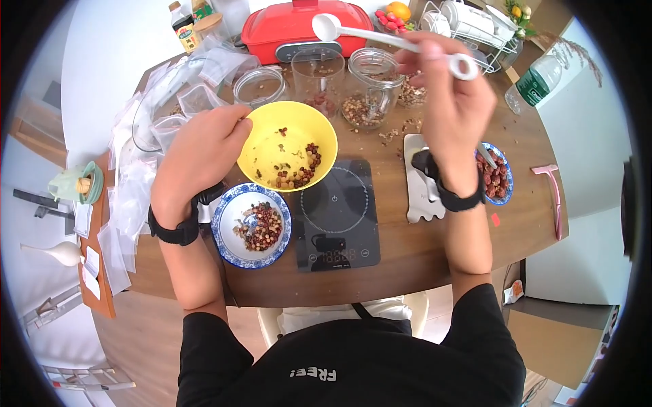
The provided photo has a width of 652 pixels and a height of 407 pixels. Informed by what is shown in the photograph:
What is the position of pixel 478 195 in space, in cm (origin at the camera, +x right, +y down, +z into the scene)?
(17.7, -1.4, 18.0)

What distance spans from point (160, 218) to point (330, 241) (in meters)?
0.263

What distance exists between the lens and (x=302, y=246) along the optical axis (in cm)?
35.1

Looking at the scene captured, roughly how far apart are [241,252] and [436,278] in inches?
15.00

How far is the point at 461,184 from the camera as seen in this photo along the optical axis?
174 millimetres

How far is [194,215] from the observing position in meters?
0.196

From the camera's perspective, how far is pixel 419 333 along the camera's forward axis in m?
0.515

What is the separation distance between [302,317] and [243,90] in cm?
57.4

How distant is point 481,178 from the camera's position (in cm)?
18.1

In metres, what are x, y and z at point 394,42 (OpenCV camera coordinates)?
(0.064, -0.140, 0.125)

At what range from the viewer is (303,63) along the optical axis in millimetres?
438

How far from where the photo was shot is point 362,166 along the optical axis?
0.375 m

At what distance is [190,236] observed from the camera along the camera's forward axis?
0.630 ft

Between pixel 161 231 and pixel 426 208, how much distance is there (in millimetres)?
429

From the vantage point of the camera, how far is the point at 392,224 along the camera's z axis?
14.38 inches

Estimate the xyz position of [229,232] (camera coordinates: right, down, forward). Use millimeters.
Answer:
(-160, 44, 351)

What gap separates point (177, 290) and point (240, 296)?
0.488 feet
